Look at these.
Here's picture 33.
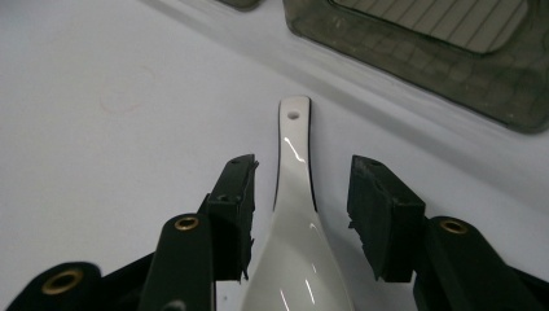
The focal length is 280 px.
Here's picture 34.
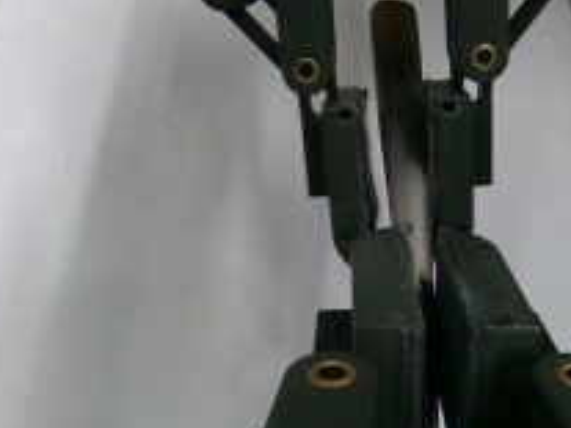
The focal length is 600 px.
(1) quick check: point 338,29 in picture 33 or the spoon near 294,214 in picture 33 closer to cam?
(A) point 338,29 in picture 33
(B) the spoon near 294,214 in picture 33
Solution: (B)
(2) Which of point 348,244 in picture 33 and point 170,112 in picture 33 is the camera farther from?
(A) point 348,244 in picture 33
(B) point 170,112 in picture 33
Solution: (B)
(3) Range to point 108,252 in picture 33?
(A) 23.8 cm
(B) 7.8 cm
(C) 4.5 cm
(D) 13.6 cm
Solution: (D)
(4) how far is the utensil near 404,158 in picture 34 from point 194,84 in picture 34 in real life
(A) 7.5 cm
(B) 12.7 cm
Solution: (B)
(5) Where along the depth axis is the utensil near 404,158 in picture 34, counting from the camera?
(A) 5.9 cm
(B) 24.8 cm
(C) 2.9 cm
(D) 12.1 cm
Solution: (D)
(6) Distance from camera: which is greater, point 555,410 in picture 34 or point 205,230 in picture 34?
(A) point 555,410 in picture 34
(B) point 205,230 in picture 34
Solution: (B)
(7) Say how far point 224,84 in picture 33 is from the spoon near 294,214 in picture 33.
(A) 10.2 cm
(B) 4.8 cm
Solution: (A)
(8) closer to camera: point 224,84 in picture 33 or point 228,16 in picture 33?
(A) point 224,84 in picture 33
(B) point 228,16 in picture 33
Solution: (A)
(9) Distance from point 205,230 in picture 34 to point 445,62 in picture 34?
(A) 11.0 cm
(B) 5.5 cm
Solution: (A)
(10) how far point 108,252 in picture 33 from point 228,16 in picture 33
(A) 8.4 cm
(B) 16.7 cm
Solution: (B)
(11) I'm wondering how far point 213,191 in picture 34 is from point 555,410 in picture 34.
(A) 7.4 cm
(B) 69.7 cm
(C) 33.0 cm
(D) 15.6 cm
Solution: (D)
